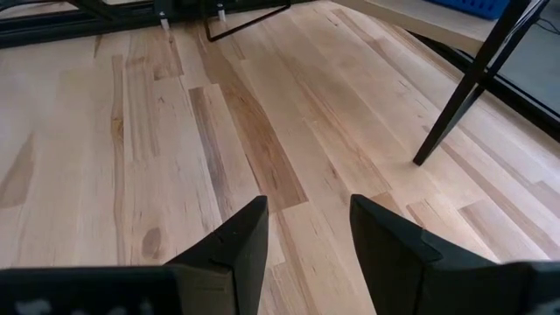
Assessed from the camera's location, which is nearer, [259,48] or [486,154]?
[486,154]

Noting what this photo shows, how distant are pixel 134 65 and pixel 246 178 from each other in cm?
29.5

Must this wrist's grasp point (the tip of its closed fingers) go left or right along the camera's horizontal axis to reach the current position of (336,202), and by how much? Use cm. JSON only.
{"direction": "right", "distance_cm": 4.1}

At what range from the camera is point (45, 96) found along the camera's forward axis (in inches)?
15.59

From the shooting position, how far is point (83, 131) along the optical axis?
35.2 centimetres

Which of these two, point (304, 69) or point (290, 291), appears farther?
point (304, 69)

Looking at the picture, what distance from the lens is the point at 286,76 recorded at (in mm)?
431

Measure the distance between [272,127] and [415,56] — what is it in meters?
0.288

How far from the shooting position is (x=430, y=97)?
0.401 metres

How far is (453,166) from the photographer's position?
1.053 ft

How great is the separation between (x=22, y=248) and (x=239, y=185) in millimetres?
202

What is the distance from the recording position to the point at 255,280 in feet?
0.263

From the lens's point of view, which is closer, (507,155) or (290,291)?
(290,291)

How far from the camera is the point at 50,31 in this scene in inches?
19.12

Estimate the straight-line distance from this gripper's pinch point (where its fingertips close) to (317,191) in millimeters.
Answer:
191

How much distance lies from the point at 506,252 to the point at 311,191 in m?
0.186

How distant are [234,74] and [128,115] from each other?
159 millimetres

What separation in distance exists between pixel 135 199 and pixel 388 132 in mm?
299

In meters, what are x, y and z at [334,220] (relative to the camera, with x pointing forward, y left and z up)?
(0.276, -0.047, -0.060)

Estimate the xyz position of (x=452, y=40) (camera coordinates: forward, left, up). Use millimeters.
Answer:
(224, -133, 94)

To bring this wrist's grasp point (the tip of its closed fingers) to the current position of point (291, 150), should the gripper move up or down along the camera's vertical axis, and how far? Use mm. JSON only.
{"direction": "up", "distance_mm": 29}

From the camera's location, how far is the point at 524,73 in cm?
40.4

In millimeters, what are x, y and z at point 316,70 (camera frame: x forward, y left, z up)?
(442, -47, 138)

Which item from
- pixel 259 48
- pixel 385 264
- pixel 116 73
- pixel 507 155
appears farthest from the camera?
pixel 259 48

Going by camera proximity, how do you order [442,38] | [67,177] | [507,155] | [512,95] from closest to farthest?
[442,38], [67,177], [507,155], [512,95]

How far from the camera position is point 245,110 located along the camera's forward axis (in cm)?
37.9

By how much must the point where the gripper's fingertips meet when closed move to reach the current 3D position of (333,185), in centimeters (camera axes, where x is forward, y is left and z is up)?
(19.5, -4.1, -0.9)
